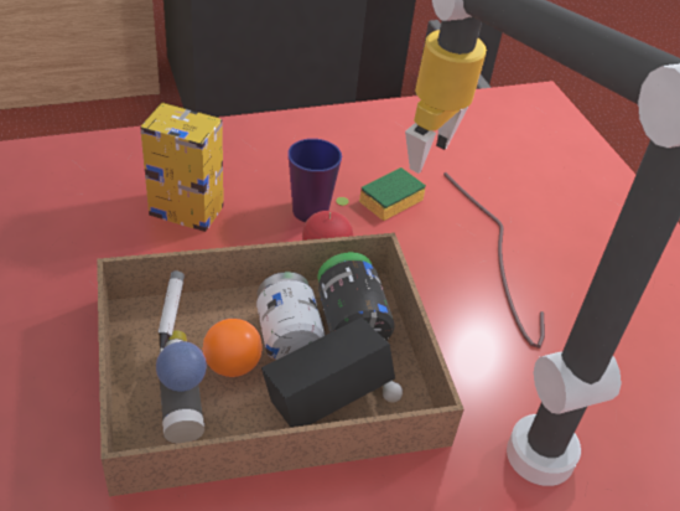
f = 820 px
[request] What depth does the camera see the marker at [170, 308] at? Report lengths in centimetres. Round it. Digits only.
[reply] 102
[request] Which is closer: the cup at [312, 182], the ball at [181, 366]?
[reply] ball
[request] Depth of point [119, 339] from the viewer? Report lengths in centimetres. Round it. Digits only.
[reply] 106
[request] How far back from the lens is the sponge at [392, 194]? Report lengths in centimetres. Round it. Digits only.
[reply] 127
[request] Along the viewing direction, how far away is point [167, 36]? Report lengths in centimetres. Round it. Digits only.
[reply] 281
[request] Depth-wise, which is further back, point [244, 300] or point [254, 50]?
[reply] point [254, 50]
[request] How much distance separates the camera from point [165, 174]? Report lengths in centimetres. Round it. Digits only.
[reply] 117
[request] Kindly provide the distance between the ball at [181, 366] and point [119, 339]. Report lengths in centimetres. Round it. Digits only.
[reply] 18
